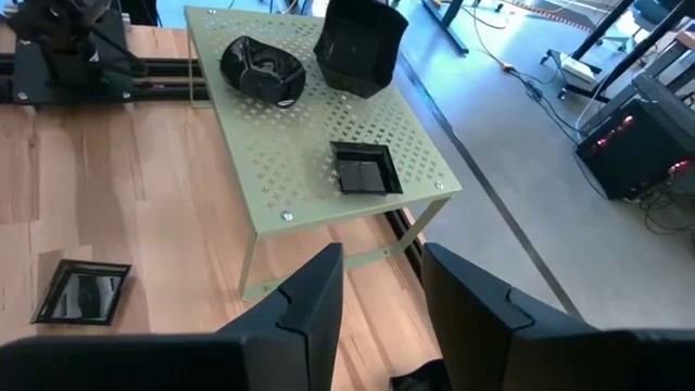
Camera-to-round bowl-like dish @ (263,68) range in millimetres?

361

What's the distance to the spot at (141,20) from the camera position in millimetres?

653

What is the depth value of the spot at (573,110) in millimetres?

2980

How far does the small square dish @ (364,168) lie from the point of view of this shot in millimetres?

342

